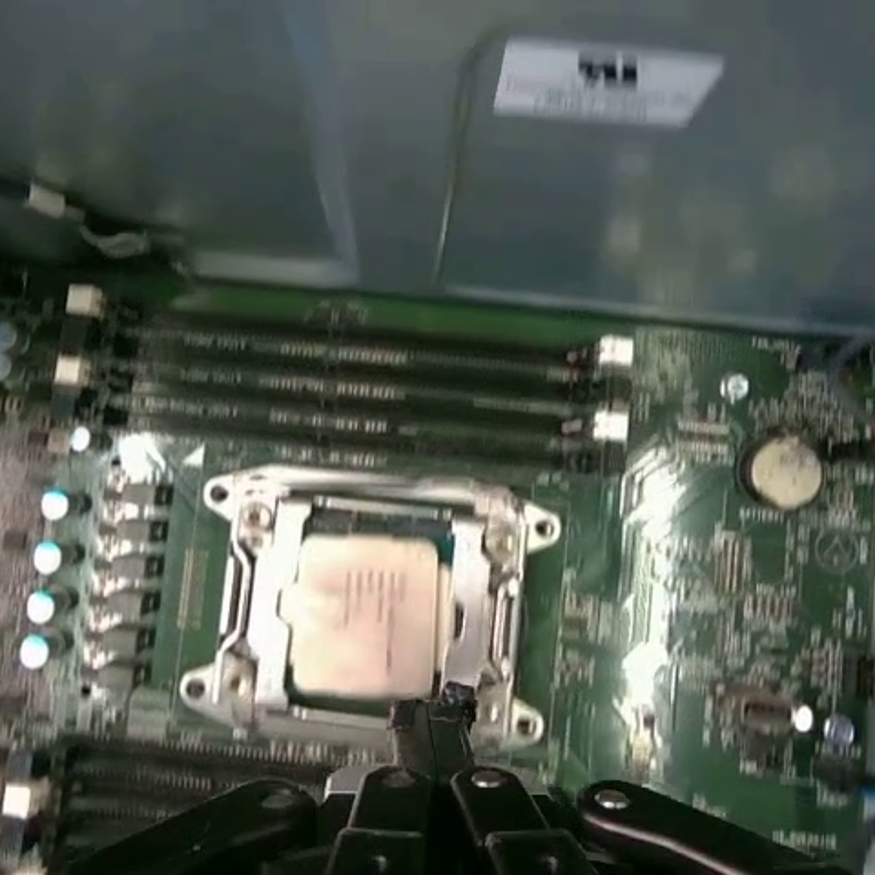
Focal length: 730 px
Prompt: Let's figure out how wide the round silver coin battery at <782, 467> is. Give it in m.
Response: roughly 0.021 meters

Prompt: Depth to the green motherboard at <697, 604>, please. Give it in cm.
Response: roughly 20.7 centimeters

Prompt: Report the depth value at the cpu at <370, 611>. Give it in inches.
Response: roughly 7.9 inches

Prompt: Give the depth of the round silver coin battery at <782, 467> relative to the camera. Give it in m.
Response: roughly 0.204 meters

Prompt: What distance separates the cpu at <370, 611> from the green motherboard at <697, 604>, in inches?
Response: roughly 3.7 inches

